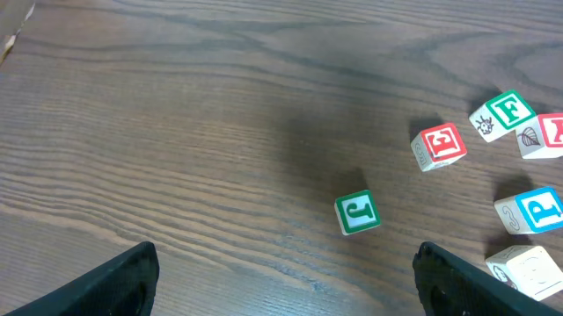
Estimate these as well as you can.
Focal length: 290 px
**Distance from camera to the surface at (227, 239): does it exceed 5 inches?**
Yep

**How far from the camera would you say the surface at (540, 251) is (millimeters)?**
208 millimeters or so.

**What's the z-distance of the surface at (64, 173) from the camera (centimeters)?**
The depth is 31.6 centimeters.

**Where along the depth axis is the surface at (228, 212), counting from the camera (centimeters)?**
It's about 27.8 centimeters away.

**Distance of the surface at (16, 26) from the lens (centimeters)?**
The surface at (16, 26) sits about 39.4 centimeters away.

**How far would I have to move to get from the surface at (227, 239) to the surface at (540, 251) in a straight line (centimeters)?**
Straight line: 25.0 centimeters.

